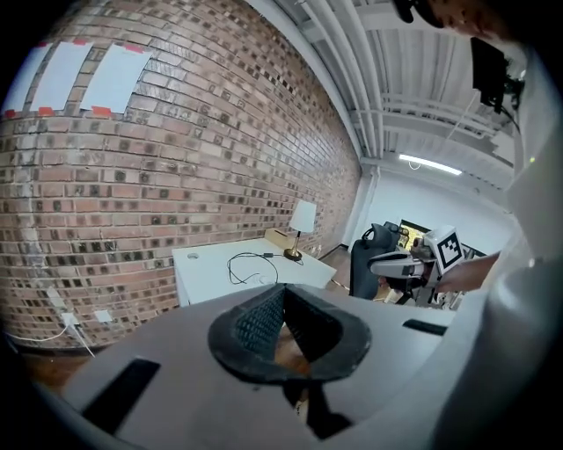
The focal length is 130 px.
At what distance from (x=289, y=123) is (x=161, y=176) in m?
0.920

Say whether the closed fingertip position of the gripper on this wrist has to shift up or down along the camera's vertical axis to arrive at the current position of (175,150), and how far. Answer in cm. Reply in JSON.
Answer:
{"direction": "up", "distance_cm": 36.0}

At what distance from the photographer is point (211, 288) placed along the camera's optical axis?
438 millimetres

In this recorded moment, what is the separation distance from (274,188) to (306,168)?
46.1 cm

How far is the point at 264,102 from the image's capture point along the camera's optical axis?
0.671 metres

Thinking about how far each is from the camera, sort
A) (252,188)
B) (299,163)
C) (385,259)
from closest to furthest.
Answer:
1. (385,259)
2. (252,188)
3. (299,163)

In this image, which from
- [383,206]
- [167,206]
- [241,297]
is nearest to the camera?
[241,297]

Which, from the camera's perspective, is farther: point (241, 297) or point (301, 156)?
point (301, 156)

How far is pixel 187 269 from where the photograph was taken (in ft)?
1.597

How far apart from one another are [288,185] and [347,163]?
1752mm

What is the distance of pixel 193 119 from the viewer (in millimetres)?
453

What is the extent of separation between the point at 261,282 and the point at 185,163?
0.633 m

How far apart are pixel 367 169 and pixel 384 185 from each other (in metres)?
0.675

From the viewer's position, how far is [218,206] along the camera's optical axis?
71.2 cm

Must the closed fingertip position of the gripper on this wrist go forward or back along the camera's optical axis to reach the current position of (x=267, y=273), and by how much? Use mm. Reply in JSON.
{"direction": "forward", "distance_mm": 522}

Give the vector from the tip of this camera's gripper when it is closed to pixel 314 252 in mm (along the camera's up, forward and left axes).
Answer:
(-507, 2114, -556)

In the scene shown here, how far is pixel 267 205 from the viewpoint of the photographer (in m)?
1.013

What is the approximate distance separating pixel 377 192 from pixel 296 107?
333.5 centimetres

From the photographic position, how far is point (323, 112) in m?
1.158

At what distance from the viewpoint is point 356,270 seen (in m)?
0.728

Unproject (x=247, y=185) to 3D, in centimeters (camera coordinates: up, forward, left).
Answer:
(22.5, 81.5, 21.7)

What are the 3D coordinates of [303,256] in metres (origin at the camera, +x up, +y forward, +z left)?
(-0.257, 0.926, -0.152)

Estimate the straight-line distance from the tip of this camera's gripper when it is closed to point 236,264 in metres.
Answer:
0.605

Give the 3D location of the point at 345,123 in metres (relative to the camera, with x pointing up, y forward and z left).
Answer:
(1.446, 1.611, -0.944)

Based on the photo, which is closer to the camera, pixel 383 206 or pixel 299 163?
pixel 299 163

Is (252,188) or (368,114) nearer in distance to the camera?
(252,188)

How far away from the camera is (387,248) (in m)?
0.826
